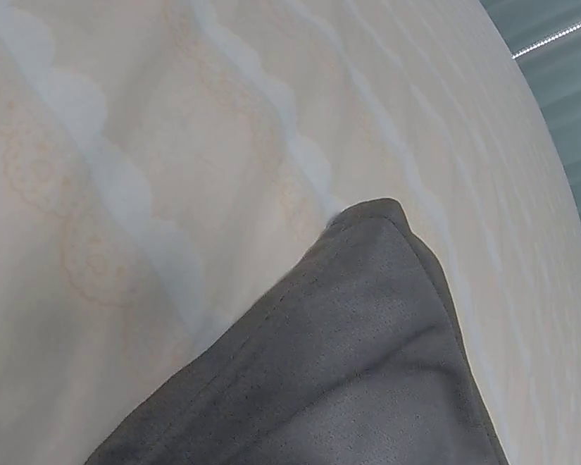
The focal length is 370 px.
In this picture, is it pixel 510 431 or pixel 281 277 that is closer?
pixel 281 277

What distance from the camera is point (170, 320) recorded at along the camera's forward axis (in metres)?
0.095

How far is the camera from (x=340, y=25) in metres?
0.231

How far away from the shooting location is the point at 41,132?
0.089 m

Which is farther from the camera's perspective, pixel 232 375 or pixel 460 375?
pixel 460 375

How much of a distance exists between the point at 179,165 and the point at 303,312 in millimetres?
60

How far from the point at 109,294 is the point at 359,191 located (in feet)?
0.401

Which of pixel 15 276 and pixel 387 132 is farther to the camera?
pixel 387 132

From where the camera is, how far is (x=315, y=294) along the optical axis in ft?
0.394

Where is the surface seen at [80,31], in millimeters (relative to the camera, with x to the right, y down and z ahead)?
(-65, -72, 109)

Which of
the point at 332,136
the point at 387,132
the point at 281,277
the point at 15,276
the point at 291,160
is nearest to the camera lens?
the point at 15,276

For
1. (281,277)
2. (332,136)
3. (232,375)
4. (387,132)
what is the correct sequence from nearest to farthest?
(232,375) < (281,277) < (332,136) < (387,132)

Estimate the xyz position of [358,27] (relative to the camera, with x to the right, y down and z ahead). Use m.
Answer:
(0.048, -0.141, 0.249)

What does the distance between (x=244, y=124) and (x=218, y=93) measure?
0.015 meters

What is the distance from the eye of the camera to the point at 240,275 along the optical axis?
116 millimetres

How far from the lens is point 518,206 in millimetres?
385

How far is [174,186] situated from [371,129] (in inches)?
5.01

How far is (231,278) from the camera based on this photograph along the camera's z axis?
113 mm

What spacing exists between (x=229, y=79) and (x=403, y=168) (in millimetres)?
112

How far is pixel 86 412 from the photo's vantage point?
71mm

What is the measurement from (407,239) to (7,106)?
0.473 feet

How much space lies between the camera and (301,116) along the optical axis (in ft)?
0.540

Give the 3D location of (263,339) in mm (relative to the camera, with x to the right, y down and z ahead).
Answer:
(-8, 31, 105)
